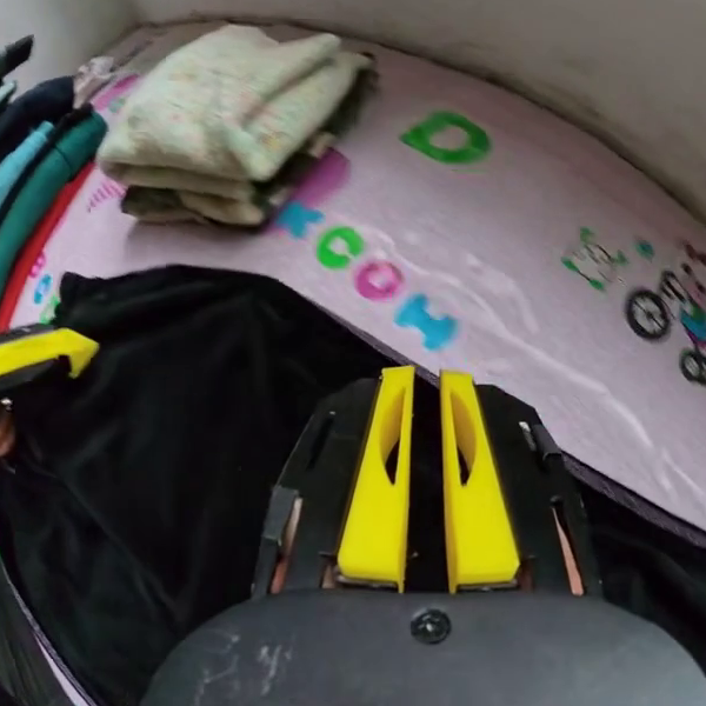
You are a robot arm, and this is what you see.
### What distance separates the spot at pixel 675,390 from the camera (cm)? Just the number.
22.4

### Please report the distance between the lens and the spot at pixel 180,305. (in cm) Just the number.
29.4

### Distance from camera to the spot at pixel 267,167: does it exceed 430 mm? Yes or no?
no

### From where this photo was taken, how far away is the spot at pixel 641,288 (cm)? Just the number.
25.7

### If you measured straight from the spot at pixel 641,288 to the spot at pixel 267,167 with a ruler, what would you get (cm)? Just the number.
39.1

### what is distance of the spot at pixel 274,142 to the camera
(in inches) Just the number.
10.3

